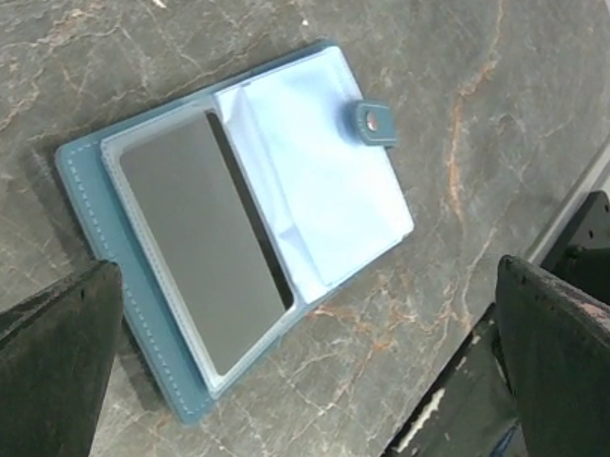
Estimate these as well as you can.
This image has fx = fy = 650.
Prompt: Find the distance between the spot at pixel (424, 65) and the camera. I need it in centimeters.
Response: I'd estimate 36.8 centimeters.

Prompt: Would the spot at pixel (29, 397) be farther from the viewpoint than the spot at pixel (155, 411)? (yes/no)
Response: no

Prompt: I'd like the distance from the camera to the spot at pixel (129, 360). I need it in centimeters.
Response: That's 22.8 centimeters.

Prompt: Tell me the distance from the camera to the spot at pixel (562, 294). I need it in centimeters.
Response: Maybe 11.3 centimeters.

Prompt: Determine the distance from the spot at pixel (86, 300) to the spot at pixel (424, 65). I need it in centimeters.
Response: It comes to 28.7 centimeters.

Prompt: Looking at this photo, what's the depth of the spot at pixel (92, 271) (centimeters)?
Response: That's 13.4 centimeters.

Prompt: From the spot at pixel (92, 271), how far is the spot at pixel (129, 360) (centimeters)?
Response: Around 10.2 centimeters, point to point.

